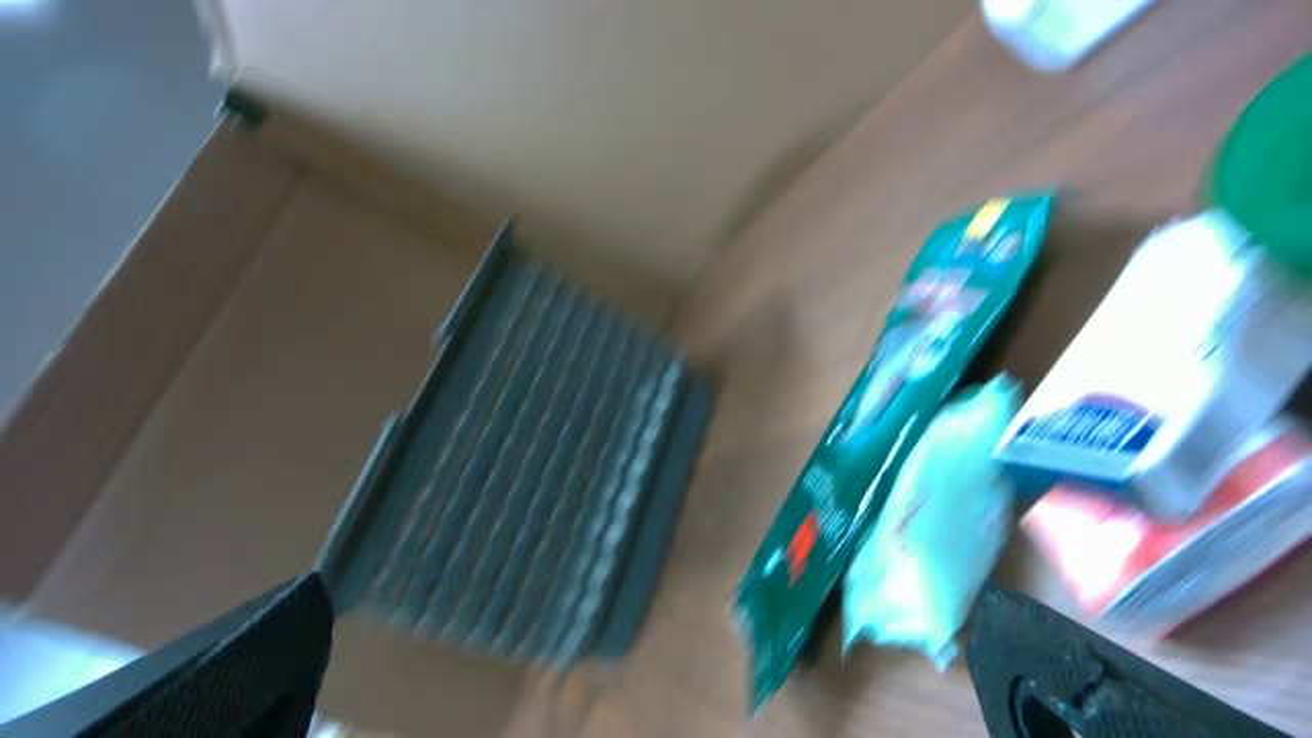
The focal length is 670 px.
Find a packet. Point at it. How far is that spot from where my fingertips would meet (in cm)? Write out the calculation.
Where the fingertips would meet: at (648, 610), depth ~ 9.5 cm
Packet: at (976, 257), depth ~ 33.5 cm
Forward = object depth - fingertip depth = 33.5 - 9.5 = 24.0 cm
Right of the fingertips ~ 16.6 cm
Down from the fingertips ~ -9.0 cm
Distance = sqrt(forward**2 + right**2 + down**2) = sqrt(24.0**2 + 16.6**2 + (-9.0)**2) = 30.5 cm
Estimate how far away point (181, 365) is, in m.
0.931
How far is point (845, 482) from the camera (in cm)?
35.6
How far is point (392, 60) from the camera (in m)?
0.878
